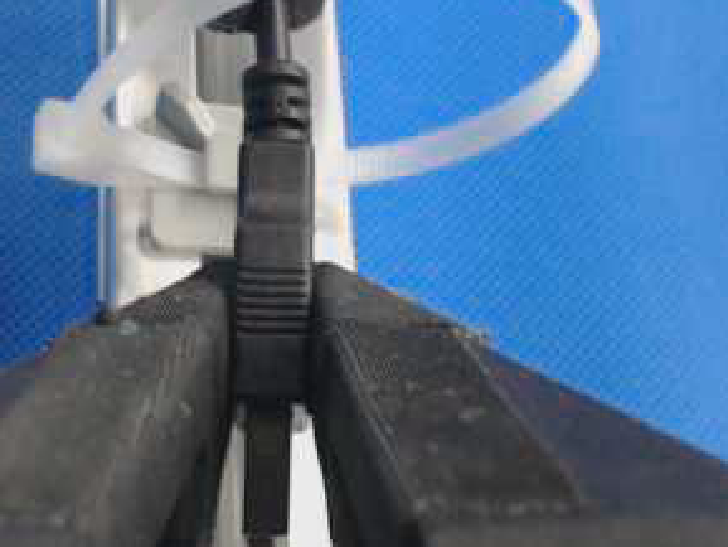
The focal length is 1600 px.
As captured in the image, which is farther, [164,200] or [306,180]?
[164,200]

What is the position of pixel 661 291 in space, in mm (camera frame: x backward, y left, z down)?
(-234, -43, 3)

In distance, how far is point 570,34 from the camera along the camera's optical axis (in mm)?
253

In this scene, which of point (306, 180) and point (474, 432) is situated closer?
point (474, 432)

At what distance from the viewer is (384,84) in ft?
0.785

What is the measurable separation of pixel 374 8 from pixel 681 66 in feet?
0.163

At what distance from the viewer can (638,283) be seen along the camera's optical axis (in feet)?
0.766

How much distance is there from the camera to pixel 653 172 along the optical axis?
24.4 cm

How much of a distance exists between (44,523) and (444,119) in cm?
17.1

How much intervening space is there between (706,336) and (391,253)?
0.047 metres

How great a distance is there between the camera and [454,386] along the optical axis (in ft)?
0.344

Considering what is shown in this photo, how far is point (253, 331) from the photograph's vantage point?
14.4 cm

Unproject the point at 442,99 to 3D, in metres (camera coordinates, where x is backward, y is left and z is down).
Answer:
(-0.241, -0.012, -0.026)

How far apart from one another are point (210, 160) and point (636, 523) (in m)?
0.119

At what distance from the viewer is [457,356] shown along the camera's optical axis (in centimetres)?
11.4

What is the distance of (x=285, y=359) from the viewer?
0.144m

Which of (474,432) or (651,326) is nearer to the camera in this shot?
(474,432)

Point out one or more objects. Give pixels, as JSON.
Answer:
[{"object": "thin black flexible wire", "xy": [270, 218]}]
